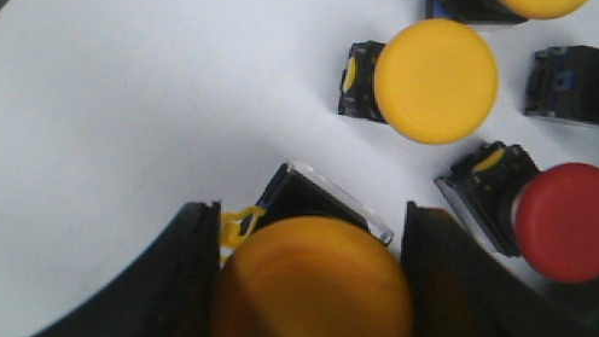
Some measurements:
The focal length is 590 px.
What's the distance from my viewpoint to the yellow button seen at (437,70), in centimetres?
18.2
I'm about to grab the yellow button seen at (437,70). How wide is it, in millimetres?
38
